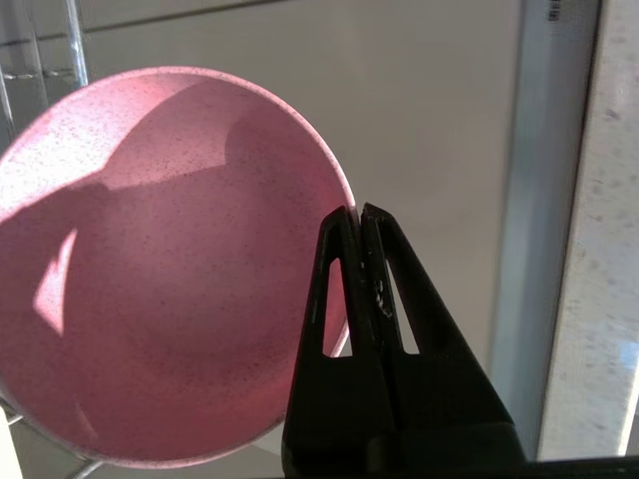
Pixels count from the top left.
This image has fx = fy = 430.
Input: I'm trying to tell which is farther from the camera, the spot at (502, 165) or the pink bowl located at (158, 265).
Output: spot at (502, 165)
Input: dist the spot at (367, 160) to the pink bowl located at (158, 265)? Answer in cm.
Output: 13.5
Input: Find the distance between the spot at (620, 225) and the camera. Answer in cm.
Output: 19.4
